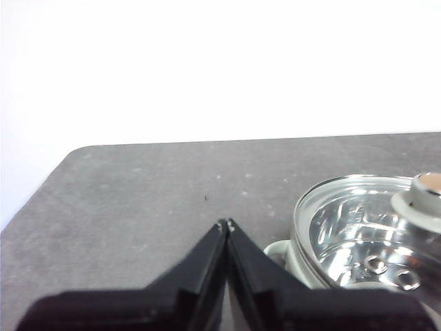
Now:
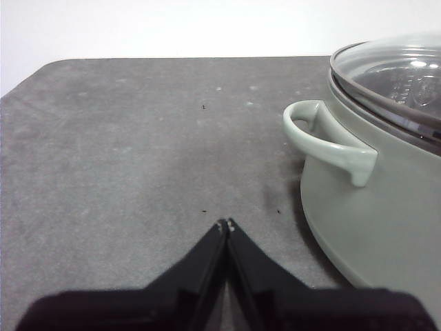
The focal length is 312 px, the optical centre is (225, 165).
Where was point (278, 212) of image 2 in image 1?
hidden
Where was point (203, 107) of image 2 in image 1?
[205, 198]
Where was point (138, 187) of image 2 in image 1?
hidden
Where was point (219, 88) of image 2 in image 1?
[219, 176]
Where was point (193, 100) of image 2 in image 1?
[197, 190]
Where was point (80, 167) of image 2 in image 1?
[106, 267]
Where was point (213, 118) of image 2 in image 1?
[214, 211]
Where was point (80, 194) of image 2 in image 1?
hidden
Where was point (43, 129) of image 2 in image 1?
[73, 227]
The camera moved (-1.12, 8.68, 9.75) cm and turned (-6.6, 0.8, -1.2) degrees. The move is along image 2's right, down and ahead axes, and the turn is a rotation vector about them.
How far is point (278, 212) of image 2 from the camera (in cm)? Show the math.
Match in image 1: hidden, so can't triangulate
Depth by eye ≈ 30.6 cm
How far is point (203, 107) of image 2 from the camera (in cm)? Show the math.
Match in image 1: (205, 198)
Lens distortion: small
Without the rotation = (205, 198) rotated by (6.6, -0.8, 1.2) degrees = (200, 161)
Parallax in y = 161 - 107 = 54 px
Pixels from centre = 161 - 165 = -4 px
Depth = (focal length × move down - pixels from centre × move ahead) / parallax = (312 × 8.68 - (-4) × 9.75) / 54 = (2708.16 - (-39)) / 54 = 2747.16 / 54 = 50.9 cm
